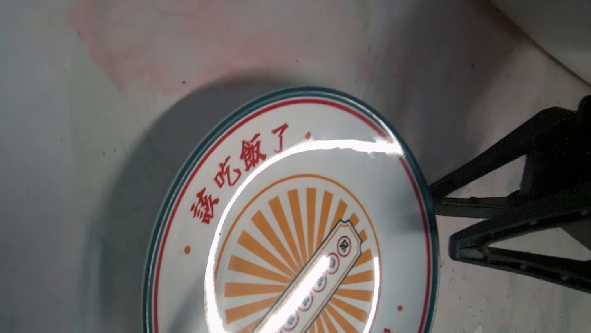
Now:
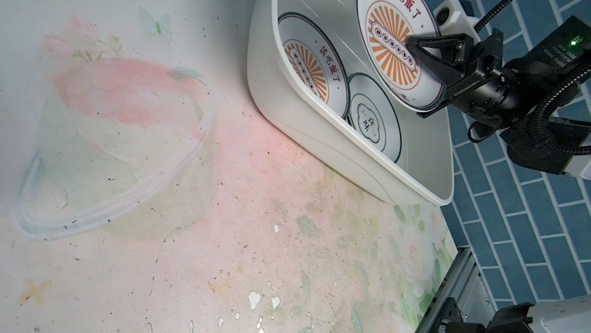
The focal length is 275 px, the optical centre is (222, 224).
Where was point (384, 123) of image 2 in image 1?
out of view
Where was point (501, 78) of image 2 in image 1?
moved
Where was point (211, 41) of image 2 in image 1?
out of view
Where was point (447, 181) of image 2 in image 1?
out of view
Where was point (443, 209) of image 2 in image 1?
out of view
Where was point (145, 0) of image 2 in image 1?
out of view
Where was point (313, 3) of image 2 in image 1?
out of view
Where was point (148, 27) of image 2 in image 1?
out of view
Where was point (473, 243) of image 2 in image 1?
out of view
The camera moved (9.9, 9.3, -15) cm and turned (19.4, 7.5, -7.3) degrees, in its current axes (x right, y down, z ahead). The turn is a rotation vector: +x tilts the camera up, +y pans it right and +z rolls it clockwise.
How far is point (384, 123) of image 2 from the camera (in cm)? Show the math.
Same point in image 1: out of view, so can't triangulate
Depth by eye ≈ 57.0 cm
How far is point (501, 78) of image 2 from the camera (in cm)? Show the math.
Same point in image 1: it moved, so can't triangulate
Depth by eye ≈ 35.6 cm
